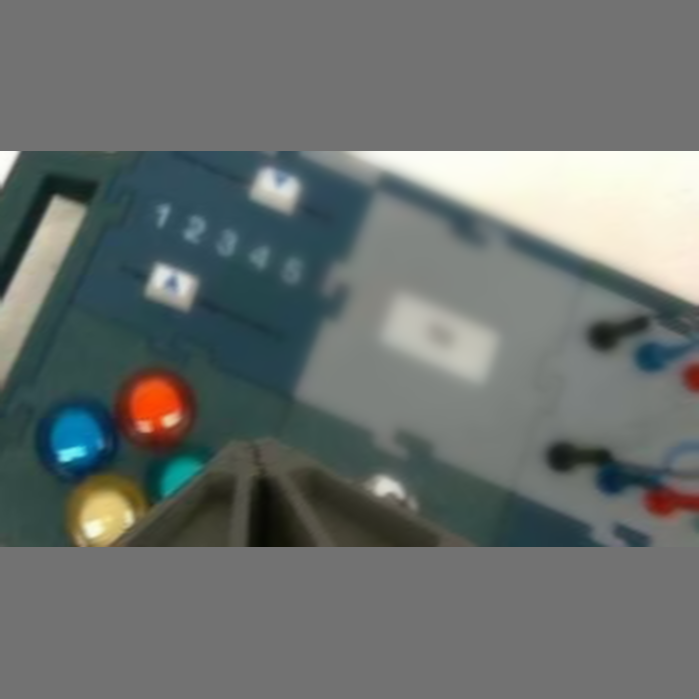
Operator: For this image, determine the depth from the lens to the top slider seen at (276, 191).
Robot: 0.328 metres.
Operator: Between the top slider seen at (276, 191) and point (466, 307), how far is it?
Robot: 0.095 metres.
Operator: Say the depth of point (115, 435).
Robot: 0.296 metres.
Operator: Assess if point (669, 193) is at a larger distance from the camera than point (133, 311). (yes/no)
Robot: Yes.
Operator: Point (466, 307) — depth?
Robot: 0.347 metres.
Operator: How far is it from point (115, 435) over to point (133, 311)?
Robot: 0.051 metres.
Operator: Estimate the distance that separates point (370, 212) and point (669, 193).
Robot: 0.225 metres.
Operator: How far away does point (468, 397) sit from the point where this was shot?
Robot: 0.342 metres.
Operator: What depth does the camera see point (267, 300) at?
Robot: 0.325 metres.
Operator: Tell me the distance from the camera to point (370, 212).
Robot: 0.342 metres.
